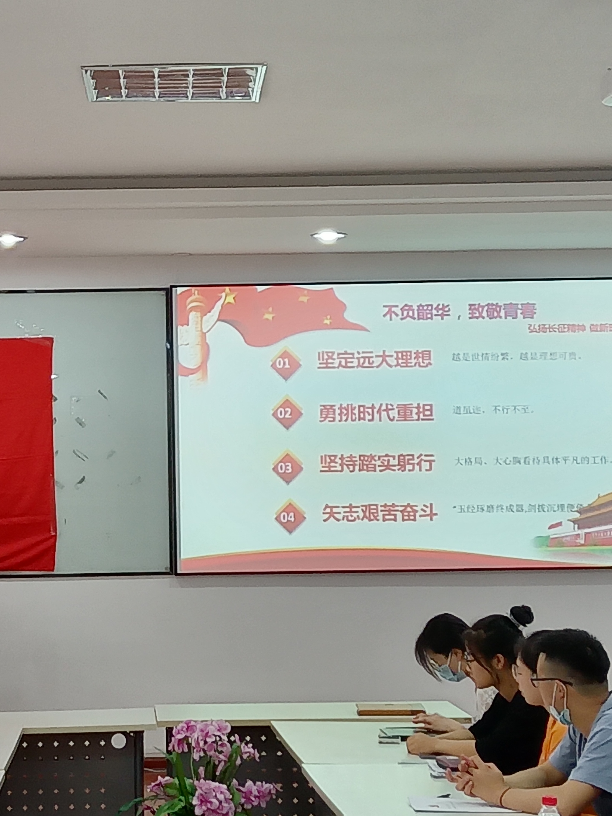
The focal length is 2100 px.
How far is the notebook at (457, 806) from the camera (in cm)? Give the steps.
Endpoints: (410, 807), (519, 811)
Physical span ≈ 29.4 cm
Span in the image = √((519 - 410)² + (811 - 807)²) = 109 px
Depth = focal length × physical span / span in the image = 2100 × 29.4 / 109 = 566.4 cm
